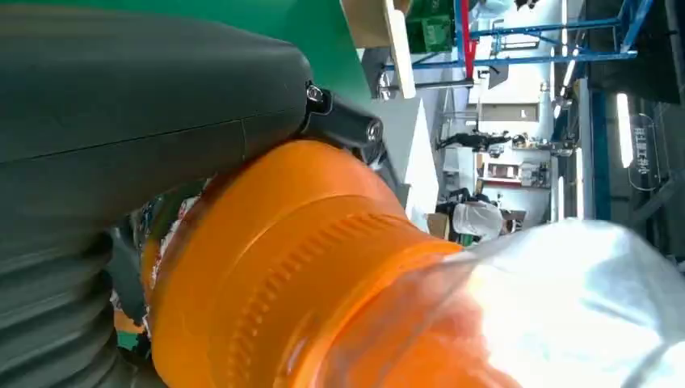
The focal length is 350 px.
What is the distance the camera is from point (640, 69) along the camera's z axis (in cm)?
287.6

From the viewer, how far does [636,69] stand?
2.878m
